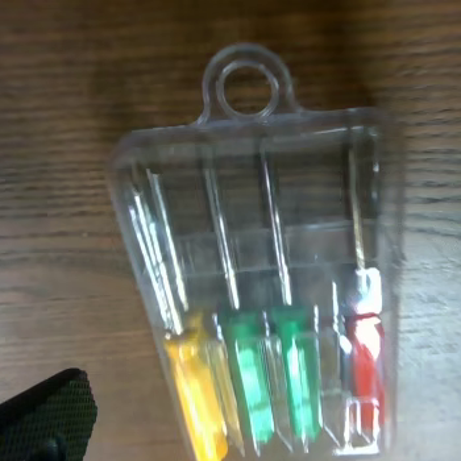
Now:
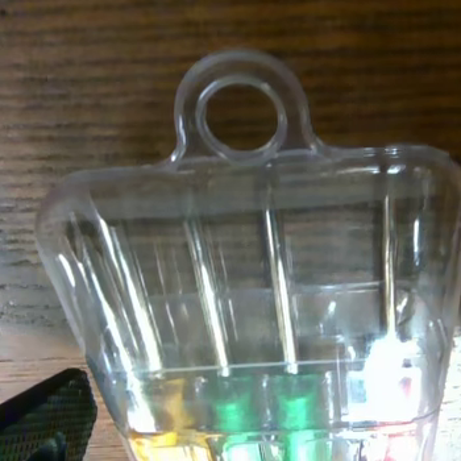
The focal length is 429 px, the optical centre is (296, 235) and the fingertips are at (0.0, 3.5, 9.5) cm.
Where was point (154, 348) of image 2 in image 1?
[181, 279]
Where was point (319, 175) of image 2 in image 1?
[303, 135]
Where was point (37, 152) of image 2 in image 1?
[99, 123]
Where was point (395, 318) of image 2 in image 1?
[363, 251]
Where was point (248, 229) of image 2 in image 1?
[252, 181]
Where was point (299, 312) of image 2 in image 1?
[290, 249]
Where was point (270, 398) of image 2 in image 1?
[269, 318]
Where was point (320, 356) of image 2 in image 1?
[307, 285]
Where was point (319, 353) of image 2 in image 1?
[306, 283]
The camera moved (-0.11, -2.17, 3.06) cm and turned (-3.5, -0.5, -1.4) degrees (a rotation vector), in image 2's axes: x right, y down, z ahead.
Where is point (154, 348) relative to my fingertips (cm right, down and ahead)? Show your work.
In image 1: (181, 279)
Lens distortion: small
With the camera's turn undone = (181, 279) rotated by (3.5, 0.5, 1.4) degrees = (185, 250)
Parallax in y = 250 - 348 = -98 px
Pixels from centre = 250 - 235 = 15 px
Depth = (focal length * move down - pixels from centre * move ahead) / parallax = (429 * (-2.17) - 15 * 3.06) / (-98) = (-930.93 - 45.9) / (-98) = -976.83 / (-98) = 10.0 cm
Right of the camera = (x - centre x) * depth / focal length = (154 - 296) * 10.0 / 429 = -3.3 cm
Down from the camera = (y - centre y) * depth / focal length = (348 - 235) * 10.0 / 429 = 2.6 cm
Offset = (right, down, depth) - fingertips = (-3.3, 2.6, 10.0) - (0.0, 3.5, 9.5) = (-3.3, -0.9, 0.5) cm
Between the fingers? maybe
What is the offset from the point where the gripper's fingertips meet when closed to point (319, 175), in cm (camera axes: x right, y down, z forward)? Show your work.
In image 1: (303, 135)
Lens distortion: small
With the camera's turn undone = (303, 135) rotated by (3.5, 0.5, 1.4) degrees = (310, 107)
Parallax in y = 107 - 175 = -68 px
Pixels from centre = 107 - 235 = -128 px
Depth = (focal length * move down - pixels from centre * move ahead) / parallax = (429 * (-2.17) - (-128) * 3.06) / (-68) = (-930.93 - (-391.68)) / (-68) = -539.25 / (-68) = 7.9 cm
Right of the camera = (x - centre x) * depth / focal length = (319 - 296) * 7.9 / 429 = 0.4 cm
Down from the camera = (y - centre y) * depth / focal length = (175 - 235) * 7.9 / 429 = -1.1 cm
Offset = (right, down, depth) - fingertips = (0.4, -1.1, 7.9) - (0.0, 3.5, 9.5) = (0.4, -4.6, -1.6) cm
Between the fingers? no
